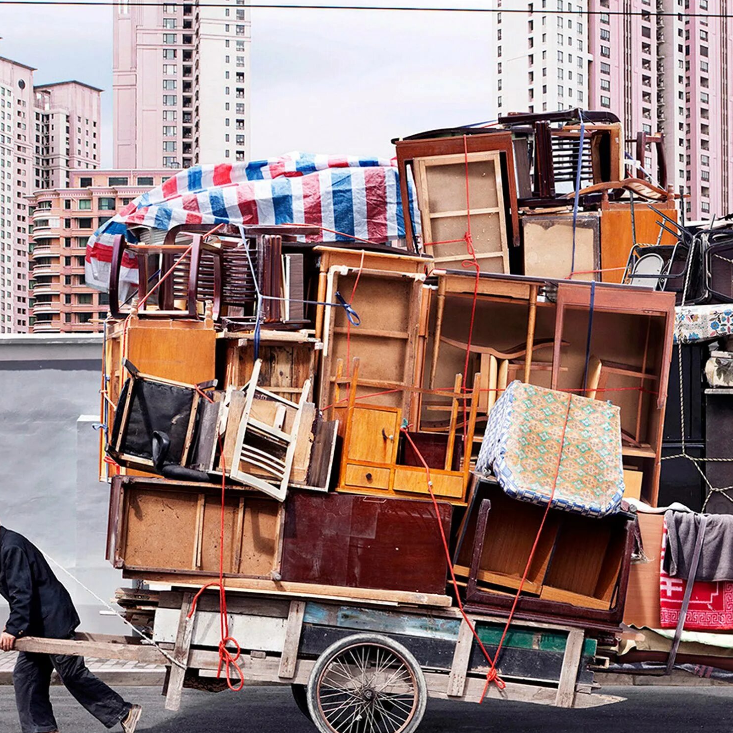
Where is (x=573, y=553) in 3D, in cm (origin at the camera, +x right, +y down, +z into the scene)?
(149, 135, 803)

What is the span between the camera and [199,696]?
971 cm

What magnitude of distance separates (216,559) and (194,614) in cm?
39

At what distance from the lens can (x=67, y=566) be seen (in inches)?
503

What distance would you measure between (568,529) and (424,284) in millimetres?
2254

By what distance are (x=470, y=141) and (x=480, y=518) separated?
4.17 metres

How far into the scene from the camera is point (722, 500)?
10066 millimetres

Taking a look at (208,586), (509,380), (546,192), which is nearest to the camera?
(208,586)

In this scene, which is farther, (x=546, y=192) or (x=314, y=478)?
(x=546, y=192)

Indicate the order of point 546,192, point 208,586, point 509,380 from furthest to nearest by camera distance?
point 546,192
point 509,380
point 208,586

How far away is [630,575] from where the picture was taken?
8.04 m

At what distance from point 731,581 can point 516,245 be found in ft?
12.5

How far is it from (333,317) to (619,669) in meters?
3.30

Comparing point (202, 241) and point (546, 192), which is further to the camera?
point (546, 192)

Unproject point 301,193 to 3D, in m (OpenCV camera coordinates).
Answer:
(-0.70, -1.86, 12.06)

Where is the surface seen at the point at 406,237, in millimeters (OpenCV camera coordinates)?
(387, -1247, 10823)

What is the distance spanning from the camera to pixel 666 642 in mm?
7937

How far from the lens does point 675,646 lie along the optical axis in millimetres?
7835

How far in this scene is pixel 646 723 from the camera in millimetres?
8791

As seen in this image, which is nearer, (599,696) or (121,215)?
(599,696)

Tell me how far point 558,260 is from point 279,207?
10.5 ft

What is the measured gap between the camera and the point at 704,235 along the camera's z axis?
1081 centimetres

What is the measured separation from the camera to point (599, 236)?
1081 centimetres
